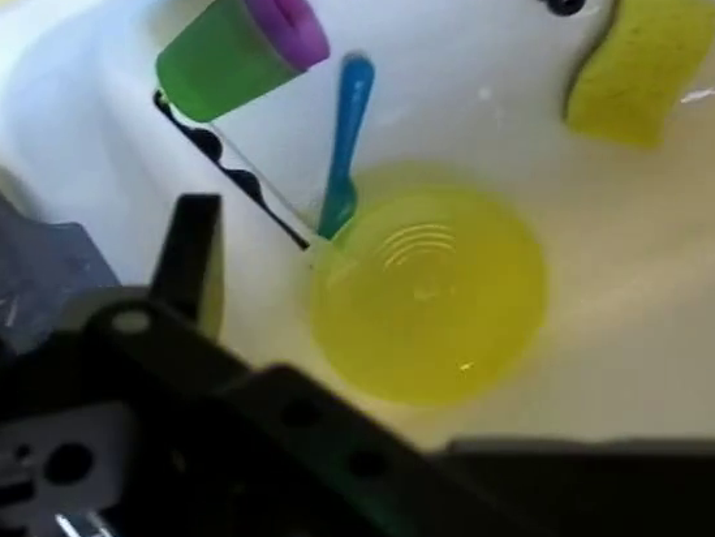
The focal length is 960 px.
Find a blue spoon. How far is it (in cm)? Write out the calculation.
Pixel: (356, 65)
Endpoints: (334, 236), (361, 55)
Apparent size = sqrt((361 - 334)^2 + (236 - 55)^2) = 183 px
Real size: about 14.2 cm
Distance from the camera = focal length * real size / apparent size = 960 * 14.2 / 183 = 74.5 cm
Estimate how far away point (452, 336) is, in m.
0.745
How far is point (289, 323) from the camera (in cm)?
75.3
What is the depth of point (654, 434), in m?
0.765
